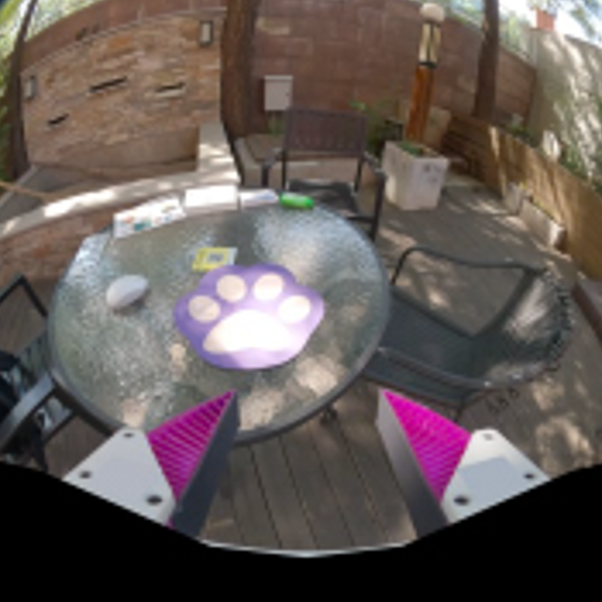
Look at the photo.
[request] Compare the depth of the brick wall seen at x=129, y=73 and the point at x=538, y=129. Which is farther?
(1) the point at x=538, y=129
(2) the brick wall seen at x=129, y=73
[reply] 1
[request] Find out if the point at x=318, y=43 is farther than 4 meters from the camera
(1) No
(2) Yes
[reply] 1
